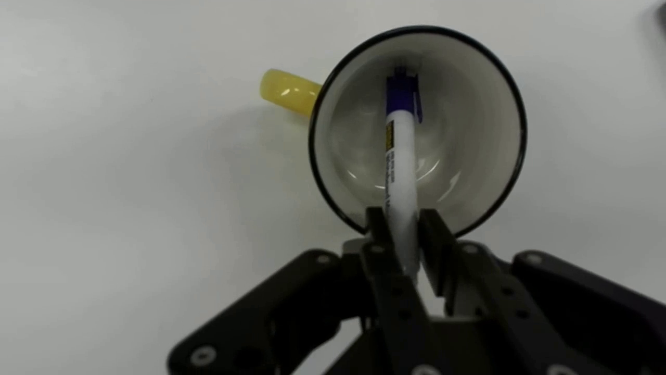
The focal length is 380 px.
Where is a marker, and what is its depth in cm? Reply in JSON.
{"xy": [403, 98], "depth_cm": 19.7}
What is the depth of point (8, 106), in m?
0.245
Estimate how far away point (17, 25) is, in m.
0.235
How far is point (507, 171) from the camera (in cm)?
17.2
